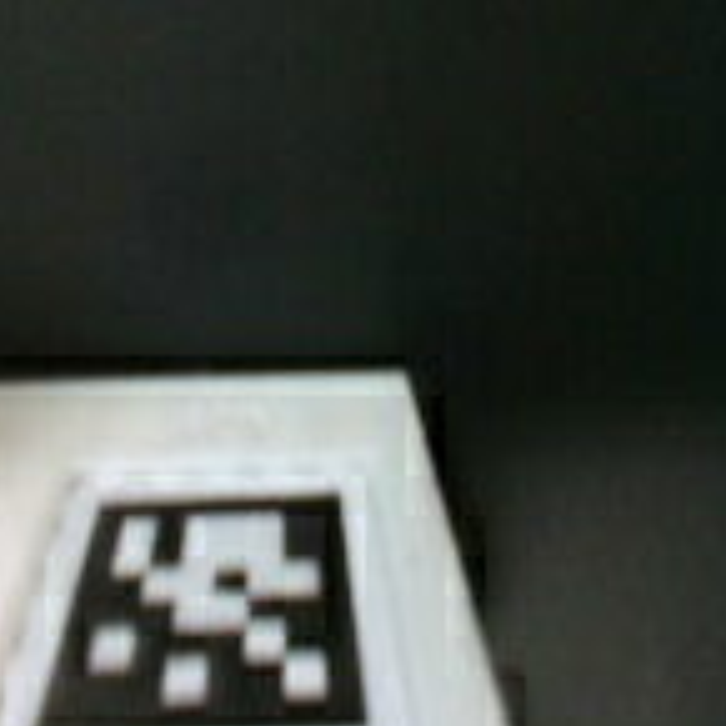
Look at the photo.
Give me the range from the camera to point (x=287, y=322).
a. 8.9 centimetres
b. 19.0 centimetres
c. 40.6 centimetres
a.
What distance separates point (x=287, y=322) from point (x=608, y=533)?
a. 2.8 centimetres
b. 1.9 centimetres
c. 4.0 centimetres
c.
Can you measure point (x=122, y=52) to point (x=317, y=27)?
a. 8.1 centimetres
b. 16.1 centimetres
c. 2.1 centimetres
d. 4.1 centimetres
c.
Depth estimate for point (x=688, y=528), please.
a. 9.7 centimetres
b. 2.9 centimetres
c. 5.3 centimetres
a.
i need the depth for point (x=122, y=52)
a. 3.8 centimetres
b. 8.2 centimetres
b.
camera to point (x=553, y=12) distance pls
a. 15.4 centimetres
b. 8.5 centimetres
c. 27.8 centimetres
b.
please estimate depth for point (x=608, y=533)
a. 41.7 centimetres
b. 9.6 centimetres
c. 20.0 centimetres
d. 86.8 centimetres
b.
